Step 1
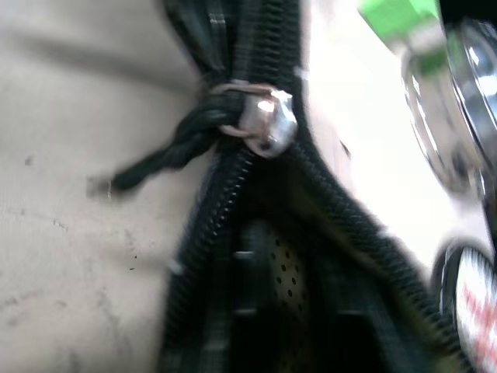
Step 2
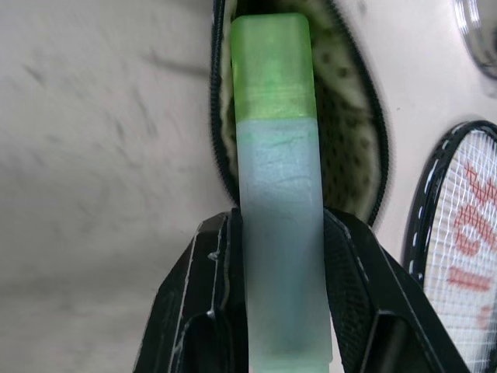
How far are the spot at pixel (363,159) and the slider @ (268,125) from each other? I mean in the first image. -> About 22.9cm, straight-line.
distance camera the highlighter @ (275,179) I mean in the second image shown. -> Approximately 8.7cm.
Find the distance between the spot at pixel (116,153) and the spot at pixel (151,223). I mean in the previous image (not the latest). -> About 3.4cm apart.
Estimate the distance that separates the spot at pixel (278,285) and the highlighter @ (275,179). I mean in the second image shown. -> Somewhere around 3.0cm.
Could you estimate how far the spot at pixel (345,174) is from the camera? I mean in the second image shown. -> Maybe 10.9cm.
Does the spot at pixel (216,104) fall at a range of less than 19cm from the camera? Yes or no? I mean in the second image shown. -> Yes.
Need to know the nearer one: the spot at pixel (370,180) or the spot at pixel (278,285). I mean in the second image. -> The spot at pixel (278,285) is in front.
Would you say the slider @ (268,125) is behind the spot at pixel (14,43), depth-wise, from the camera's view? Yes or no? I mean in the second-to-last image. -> No.
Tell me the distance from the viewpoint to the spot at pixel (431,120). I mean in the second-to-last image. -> About 34.7cm from the camera.
